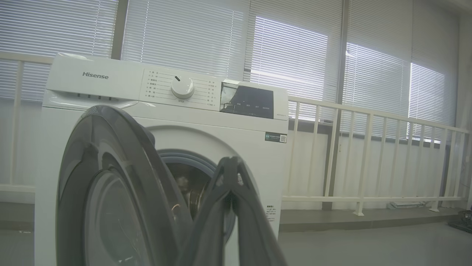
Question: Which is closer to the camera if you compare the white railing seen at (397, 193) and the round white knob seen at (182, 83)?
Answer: The round white knob is the nearer one.

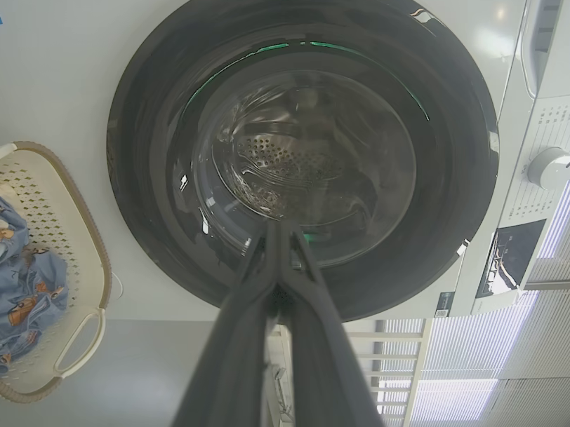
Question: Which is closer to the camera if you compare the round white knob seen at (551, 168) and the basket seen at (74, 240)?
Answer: The round white knob is the nearer one.

